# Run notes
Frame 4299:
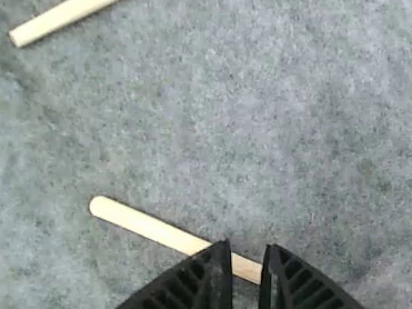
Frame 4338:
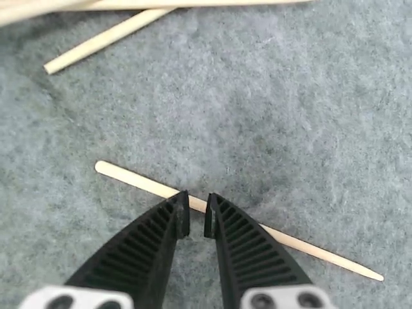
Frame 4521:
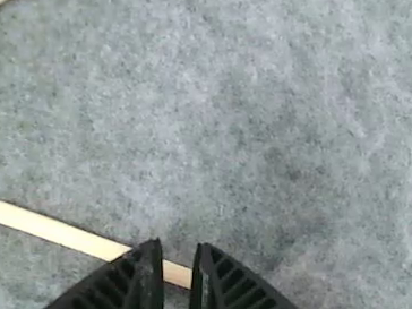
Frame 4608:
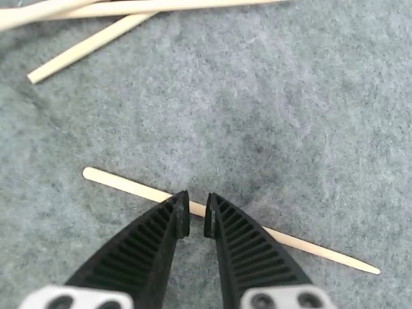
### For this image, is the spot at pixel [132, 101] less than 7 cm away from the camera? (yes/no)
No.

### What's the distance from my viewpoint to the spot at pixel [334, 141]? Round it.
19 cm.

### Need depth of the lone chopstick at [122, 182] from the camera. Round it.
14 cm.

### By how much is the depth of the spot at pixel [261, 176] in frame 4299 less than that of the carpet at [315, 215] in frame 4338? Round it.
2 cm.

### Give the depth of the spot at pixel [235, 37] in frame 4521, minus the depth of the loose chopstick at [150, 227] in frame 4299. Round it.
3 cm.

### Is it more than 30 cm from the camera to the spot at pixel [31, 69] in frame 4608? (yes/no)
No.

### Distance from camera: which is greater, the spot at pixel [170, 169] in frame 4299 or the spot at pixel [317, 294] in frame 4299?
The spot at pixel [170, 169] in frame 4299.

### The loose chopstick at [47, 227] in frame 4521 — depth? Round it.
14 cm.

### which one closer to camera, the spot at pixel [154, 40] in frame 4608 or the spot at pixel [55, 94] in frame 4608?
The spot at pixel [55, 94] in frame 4608.

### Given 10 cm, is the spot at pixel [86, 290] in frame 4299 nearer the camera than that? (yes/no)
No.

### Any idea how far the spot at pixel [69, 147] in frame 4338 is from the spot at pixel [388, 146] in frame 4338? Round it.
21 cm.

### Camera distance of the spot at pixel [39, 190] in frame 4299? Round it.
14 cm.

